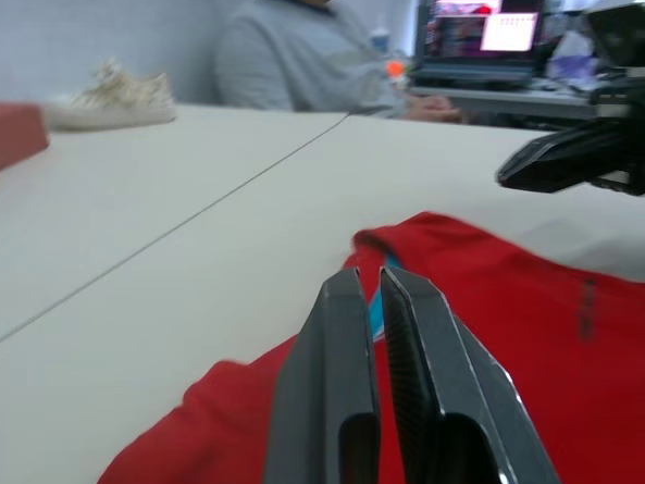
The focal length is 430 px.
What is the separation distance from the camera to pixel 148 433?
0.151 m

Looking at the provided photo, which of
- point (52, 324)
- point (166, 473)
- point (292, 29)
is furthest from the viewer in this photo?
point (292, 29)

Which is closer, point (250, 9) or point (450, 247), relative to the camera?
point (450, 247)

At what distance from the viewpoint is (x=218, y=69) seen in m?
0.874

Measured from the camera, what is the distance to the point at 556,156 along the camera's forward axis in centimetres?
25.5

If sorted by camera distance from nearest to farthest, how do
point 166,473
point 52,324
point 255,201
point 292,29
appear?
point 166,473 → point 52,324 → point 255,201 → point 292,29

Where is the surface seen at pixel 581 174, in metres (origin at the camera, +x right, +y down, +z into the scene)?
(0.158, -0.041, 0.260)

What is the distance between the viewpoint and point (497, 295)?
0.229m

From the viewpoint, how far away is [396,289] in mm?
84

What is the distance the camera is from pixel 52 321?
22.2cm

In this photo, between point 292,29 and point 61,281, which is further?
point 292,29

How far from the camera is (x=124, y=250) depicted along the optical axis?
0.956 feet

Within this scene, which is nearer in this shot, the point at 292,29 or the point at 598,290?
the point at 598,290

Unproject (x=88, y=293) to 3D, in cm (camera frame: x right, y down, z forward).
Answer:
(-13.5, 2.9, 24.5)

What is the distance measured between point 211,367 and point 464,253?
0.527 feet

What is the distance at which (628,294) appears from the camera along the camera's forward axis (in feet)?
0.742

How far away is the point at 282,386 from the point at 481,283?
7.70 inches

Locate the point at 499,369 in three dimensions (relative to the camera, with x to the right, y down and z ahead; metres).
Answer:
(0.028, 0.020, 0.066)

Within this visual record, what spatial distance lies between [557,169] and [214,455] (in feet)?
0.799

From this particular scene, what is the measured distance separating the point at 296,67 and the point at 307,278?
687 millimetres

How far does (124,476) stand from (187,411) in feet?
0.100

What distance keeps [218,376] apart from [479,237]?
18.2cm

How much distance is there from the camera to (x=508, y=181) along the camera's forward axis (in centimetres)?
27.0
